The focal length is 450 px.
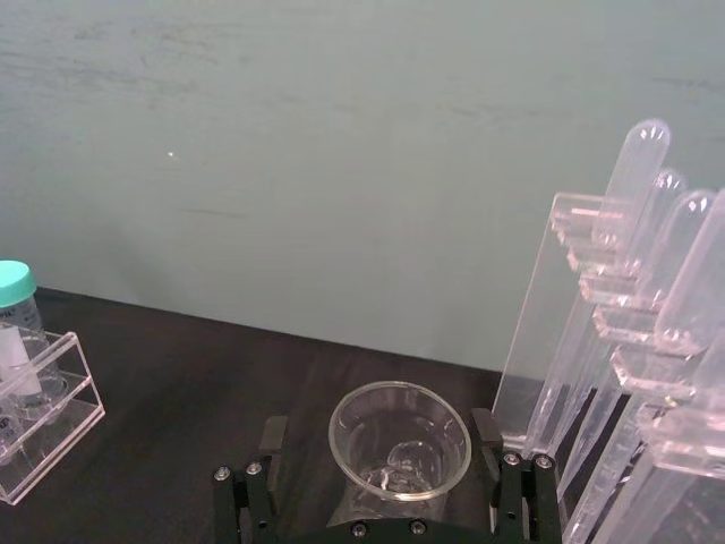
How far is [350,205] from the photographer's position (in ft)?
2.02

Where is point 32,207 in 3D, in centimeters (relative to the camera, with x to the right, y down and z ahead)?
(-55.6, -11.0, 74.7)

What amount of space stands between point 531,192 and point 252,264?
0.43m

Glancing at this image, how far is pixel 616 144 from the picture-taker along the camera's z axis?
1.614 feet

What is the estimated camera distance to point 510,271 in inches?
23.94

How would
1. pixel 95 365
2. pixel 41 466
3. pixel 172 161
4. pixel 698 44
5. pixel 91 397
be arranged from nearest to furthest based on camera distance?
pixel 41 466, pixel 91 397, pixel 95 365, pixel 698 44, pixel 172 161

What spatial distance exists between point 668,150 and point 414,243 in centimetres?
31.1

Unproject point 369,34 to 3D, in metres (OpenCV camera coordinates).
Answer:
(0.010, -0.265, 0.494)

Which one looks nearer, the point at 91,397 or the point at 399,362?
the point at 91,397

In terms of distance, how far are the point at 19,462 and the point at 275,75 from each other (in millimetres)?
463

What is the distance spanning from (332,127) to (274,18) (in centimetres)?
13.7

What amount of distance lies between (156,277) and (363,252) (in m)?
0.38

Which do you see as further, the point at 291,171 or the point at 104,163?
the point at 104,163

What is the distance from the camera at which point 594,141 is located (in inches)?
19.49

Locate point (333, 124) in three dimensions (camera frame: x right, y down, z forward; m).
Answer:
(-0.035, -0.186, 0.559)

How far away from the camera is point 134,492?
0.27 metres

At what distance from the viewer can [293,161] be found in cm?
60.0

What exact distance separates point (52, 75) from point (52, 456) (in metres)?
0.56

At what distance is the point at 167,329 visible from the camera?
394 mm

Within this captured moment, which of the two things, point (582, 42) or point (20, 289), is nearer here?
point (20, 289)

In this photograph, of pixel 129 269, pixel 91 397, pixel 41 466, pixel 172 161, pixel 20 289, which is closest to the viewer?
pixel 20 289

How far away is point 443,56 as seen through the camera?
0.49m

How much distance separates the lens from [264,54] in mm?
535
